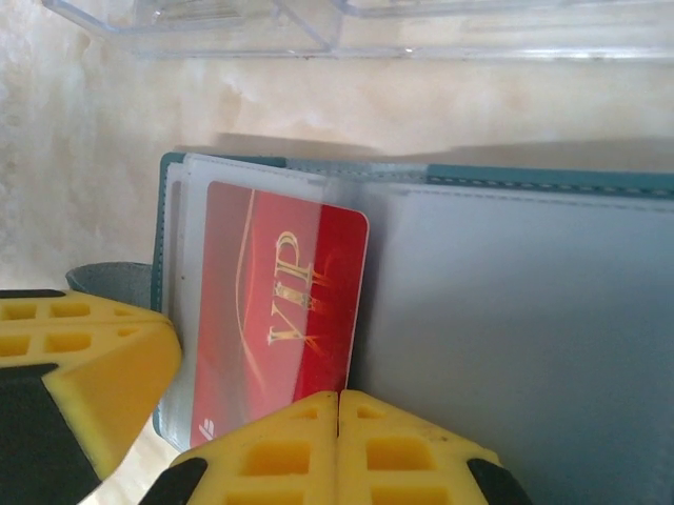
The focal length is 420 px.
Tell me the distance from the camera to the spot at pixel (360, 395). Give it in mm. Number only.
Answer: 88
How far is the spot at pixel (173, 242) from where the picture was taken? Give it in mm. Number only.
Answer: 129
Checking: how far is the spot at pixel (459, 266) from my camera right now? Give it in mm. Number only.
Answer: 74
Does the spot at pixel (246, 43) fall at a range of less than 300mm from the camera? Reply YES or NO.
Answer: YES
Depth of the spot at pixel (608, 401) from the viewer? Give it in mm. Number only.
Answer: 61
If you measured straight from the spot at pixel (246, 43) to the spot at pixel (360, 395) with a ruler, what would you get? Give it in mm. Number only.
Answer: 102
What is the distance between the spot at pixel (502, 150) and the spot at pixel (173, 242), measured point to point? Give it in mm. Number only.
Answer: 98
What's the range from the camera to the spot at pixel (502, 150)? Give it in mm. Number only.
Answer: 80
